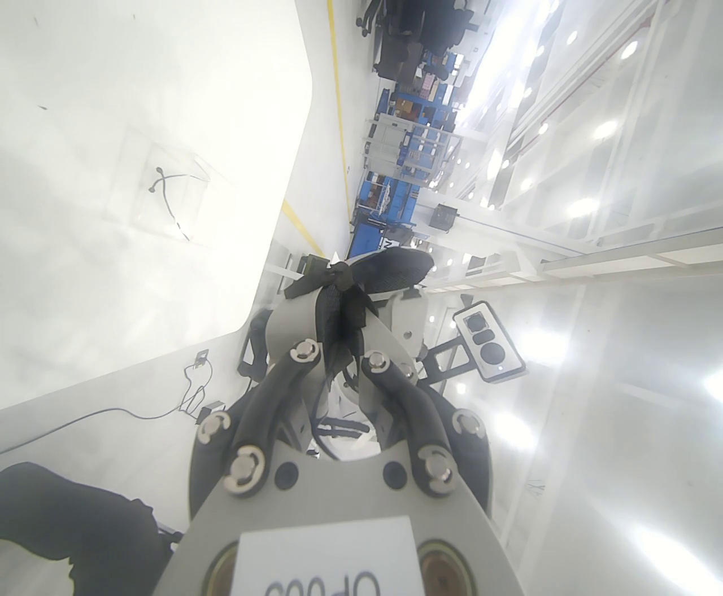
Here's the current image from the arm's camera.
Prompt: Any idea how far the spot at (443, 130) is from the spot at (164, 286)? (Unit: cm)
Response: about 628 cm

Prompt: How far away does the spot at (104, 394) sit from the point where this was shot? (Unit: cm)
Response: about 109 cm

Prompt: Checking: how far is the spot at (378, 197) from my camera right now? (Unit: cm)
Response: about 587 cm

